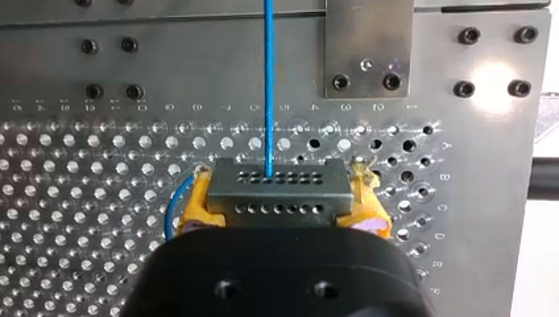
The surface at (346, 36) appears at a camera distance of 260 millimetres.
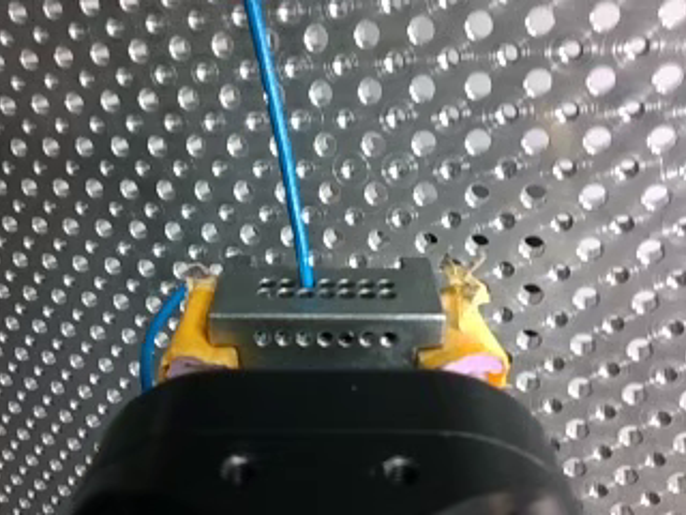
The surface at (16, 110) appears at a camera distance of 328 millimetres.
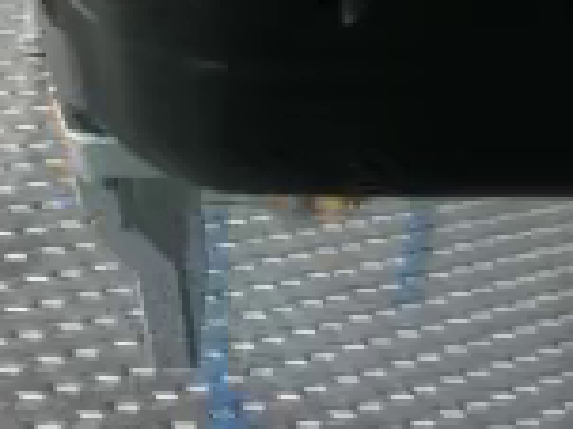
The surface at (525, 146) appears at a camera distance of 91 millimetres.
